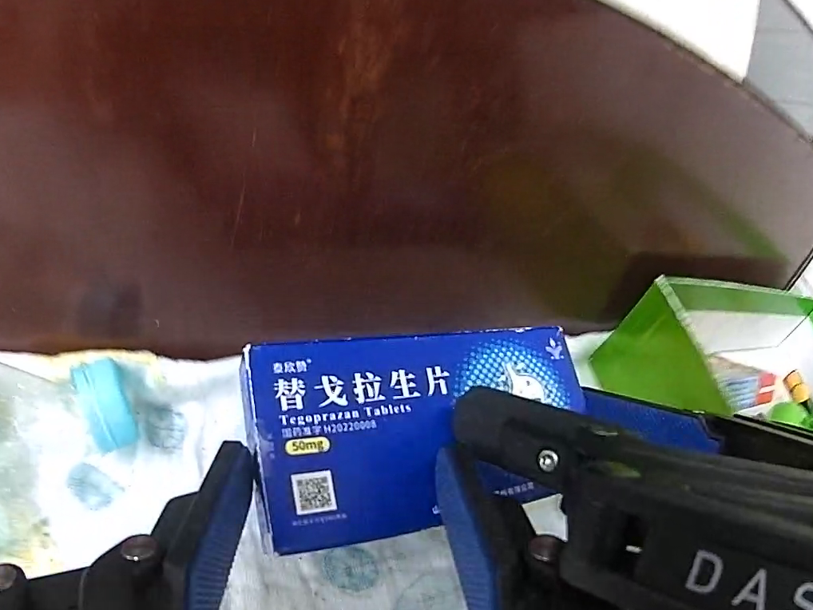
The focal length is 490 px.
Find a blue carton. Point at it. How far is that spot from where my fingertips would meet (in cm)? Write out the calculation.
Where the fingertips would meet: pixel (352, 459), depth ~ 13.1 cm
Blue carton: pixel (348, 422), depth ~ 11.4 cm
Forward = object depth - fingertip depth = 11.4 - 13.1 = -1.7 cm
Right of the fingertips ~ -0.1 cm
Down from the fingertips ~ -1.3 cm
Distance = sqrt(forward**2 + right**2 + down**2) = sqrt((-1.7)**2 + (-0.1)**2 + (-1.3)**2) = 2.1 cm
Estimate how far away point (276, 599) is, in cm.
14.8
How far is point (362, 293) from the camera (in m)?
0.152
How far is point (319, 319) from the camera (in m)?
0.156
